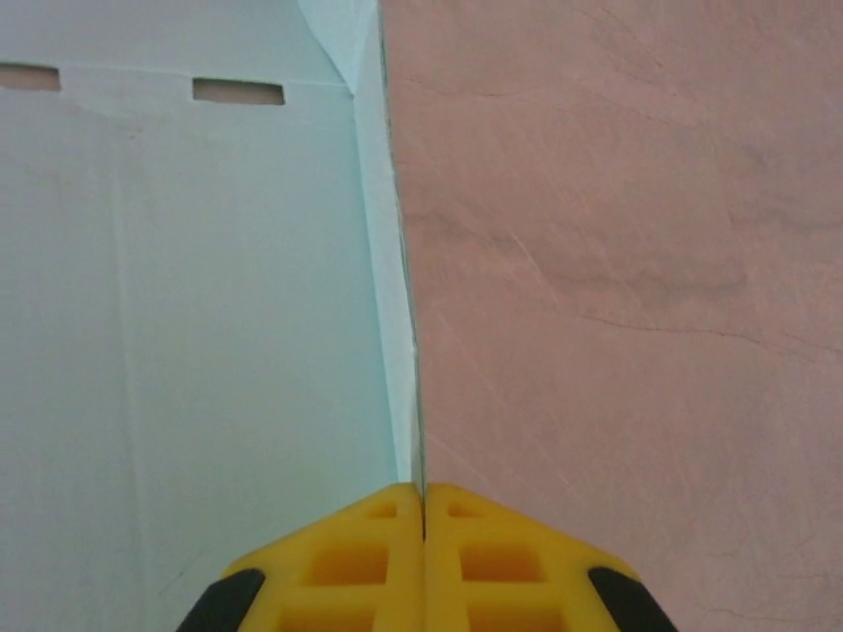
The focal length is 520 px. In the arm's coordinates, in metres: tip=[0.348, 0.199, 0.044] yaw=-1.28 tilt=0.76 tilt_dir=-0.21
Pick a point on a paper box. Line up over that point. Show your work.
Paper box: pixel (208, 382)
Where the gripper would land: (368, 492)
Offset right in the picture ≈ -0.037 m
Offset up in the picture ≈ 0.024 m
Picture right, in the arm's axes = (cos(yaw), sin(yaw)) = (cos(-1.28), sin(-1.28)) = (0.287, -0.958)
Picture up, in the arm's axes = (-sin(yaw), cos(yaw)) = (0.958, 0.287)
Move = offset right * picture right + offset up * picture up = -0.037 * (0.287, -0.958) + 0.024 * (0.958, 0.287) = (0.012, 0.042) m
Goal = tip + move = (0.348, 0.199) + (0.012, 0.042) = (0.360, 0.241) m
Length of the move = sqrt(0.012^2 + 0.042^2) = 0.044 m
Already lined up (within 0.02 m)? 0.044 >= 0.02, so no
